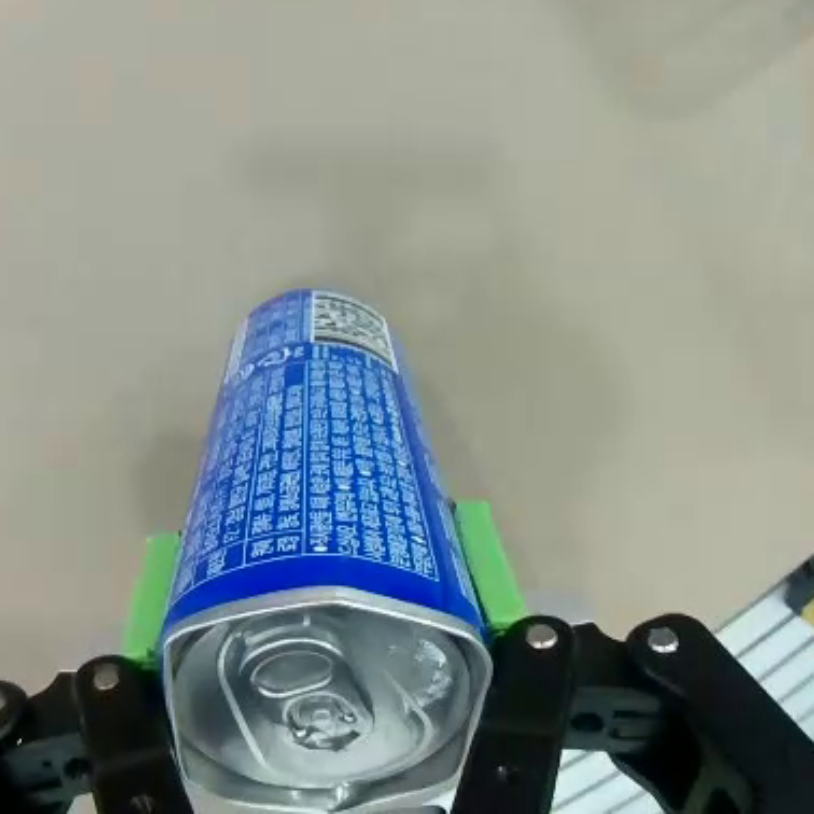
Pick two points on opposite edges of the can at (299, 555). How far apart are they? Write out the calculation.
True span ≈ 4.5 cm
Edges: (174, 575), (455, 531)
Span in pixels = √((455 - 174)² + (575 - 531)²) = 284 px
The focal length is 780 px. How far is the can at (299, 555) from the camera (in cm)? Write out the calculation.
Distance from the camera = focal length · true span / span in pixels = 780 · 4.5 / 284 = 12.4 cm
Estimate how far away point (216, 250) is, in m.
0.248
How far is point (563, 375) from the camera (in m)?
0.251
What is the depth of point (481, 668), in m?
0.098
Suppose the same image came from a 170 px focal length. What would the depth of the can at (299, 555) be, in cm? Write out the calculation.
Distance from the camera = focal length · true span / span in pixels = 170 · 4.5 / 284 = 2.7 cm
